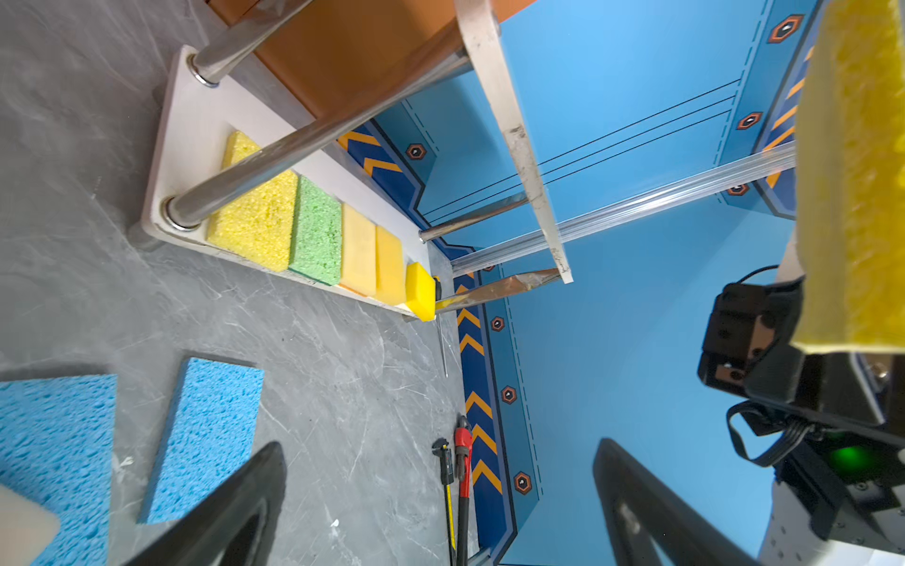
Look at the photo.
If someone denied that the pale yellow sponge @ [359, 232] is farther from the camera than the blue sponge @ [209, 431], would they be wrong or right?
Wrong.
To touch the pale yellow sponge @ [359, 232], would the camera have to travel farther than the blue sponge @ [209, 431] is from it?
Yes.
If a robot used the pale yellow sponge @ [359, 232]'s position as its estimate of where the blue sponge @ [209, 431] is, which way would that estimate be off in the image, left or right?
Right.
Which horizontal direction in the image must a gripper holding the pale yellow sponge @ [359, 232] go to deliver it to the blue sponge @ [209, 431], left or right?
Left.
